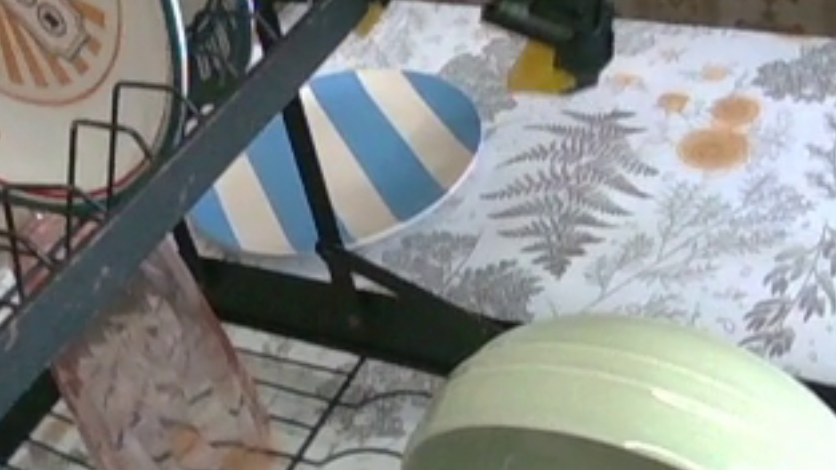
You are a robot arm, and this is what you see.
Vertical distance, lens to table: 399 millimetres
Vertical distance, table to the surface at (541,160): 0 millimetres
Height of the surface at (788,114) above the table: 0 millimetres
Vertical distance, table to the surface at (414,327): 58 millimetres
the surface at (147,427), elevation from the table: 57 millimetres
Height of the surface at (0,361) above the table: 244 millimetres
